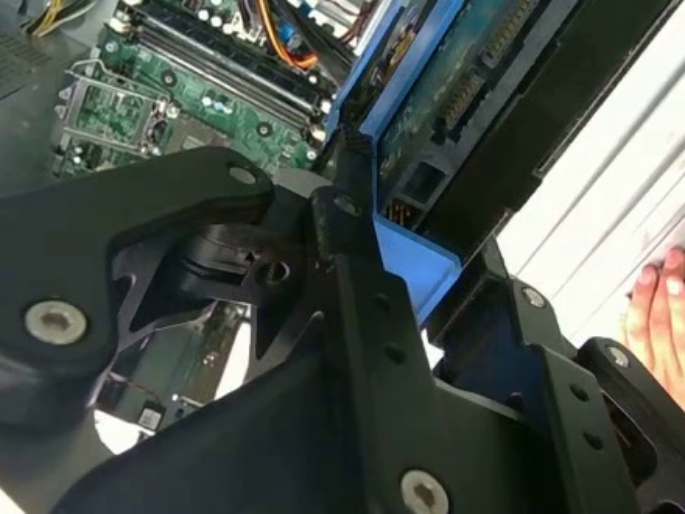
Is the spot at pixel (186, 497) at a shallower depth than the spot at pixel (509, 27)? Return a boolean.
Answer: True
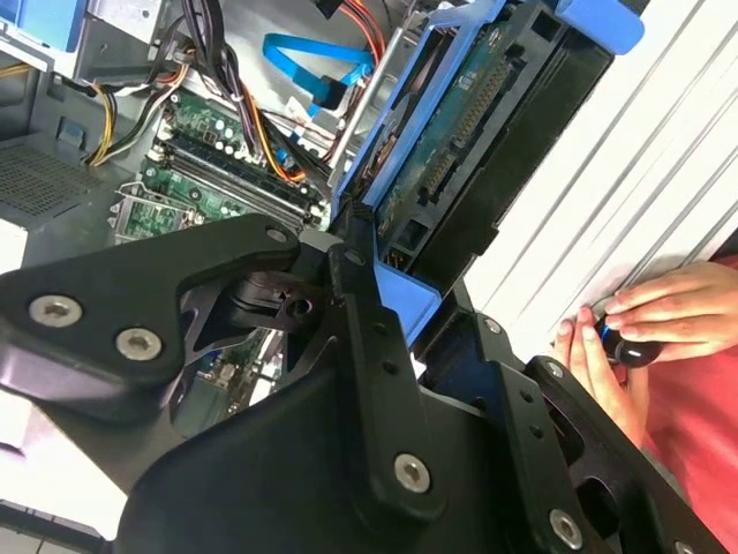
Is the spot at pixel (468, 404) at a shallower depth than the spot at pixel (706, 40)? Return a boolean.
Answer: True
